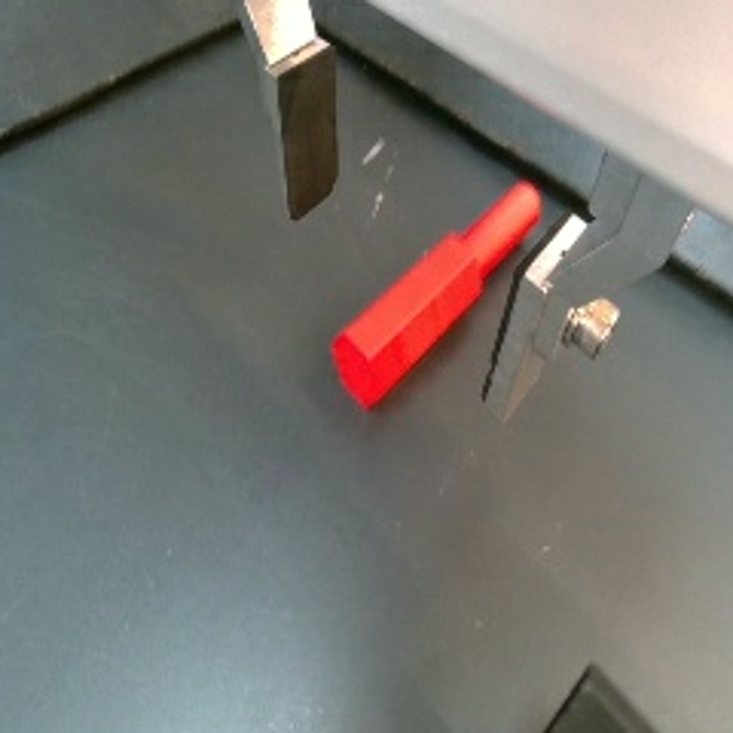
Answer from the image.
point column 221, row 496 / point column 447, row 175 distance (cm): 15.1
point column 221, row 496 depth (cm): 14.4
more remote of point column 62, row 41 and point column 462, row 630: point column 62, row 41
